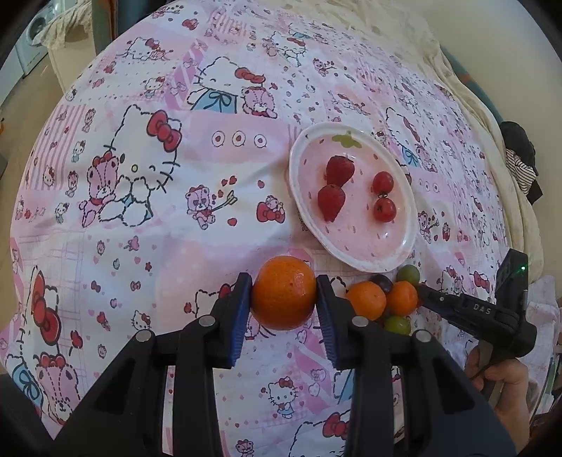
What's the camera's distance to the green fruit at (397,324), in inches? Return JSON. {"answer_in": 8}
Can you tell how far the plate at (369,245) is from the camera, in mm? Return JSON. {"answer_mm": 247}
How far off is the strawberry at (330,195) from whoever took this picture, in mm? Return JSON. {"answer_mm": 224}
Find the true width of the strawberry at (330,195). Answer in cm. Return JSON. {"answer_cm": 3}
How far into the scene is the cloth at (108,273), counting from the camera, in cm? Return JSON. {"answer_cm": 12}
